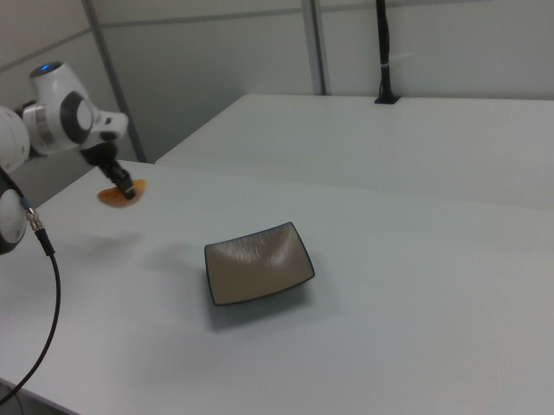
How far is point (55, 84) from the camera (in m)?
0.995
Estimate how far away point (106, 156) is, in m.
1.147
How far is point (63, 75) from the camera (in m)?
1.010
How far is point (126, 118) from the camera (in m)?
1.135
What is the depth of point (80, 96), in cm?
102.3
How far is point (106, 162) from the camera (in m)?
1.155
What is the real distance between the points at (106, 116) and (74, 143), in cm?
14.6
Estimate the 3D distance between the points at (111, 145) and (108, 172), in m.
0.070
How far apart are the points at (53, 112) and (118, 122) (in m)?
0.162
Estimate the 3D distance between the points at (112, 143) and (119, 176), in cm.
7.6
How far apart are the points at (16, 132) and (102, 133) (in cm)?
33.5
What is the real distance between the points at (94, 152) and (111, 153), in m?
0.037
